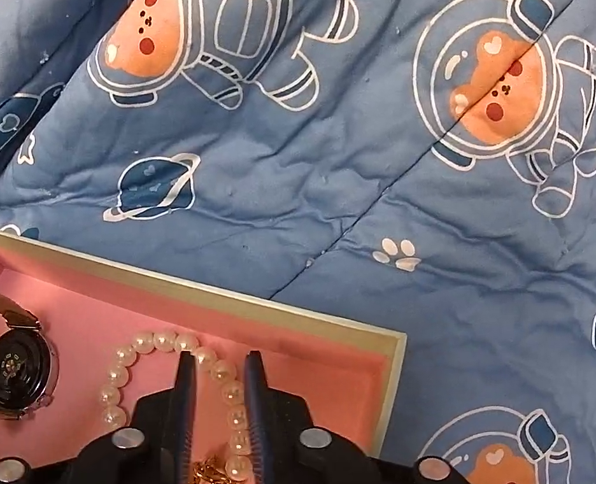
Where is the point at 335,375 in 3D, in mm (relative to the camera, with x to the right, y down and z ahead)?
(16, 50, 142)

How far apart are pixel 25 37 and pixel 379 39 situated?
159 mm

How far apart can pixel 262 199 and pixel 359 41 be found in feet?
0.269

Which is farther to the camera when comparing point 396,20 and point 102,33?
point 102,33

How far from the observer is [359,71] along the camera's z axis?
0.144 meters

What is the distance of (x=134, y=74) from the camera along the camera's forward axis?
0.142 m

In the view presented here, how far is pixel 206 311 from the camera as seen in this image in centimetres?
12.6

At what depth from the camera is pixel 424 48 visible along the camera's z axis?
132 mm

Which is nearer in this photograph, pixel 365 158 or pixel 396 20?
pixel 396 20

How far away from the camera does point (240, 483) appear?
0.121m

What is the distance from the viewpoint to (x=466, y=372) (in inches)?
5.53

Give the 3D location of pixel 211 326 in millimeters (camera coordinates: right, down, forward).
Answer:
(-31, 31, 139)

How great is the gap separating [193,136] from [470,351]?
153 millimetres

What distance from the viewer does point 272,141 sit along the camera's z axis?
16.8 cm

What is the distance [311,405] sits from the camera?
13.7 cm

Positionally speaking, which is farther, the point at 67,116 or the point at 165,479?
the point at 67,116

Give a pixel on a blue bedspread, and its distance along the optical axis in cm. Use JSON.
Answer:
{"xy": [344, 135], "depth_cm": 16.0}

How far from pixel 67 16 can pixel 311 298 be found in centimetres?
17.6
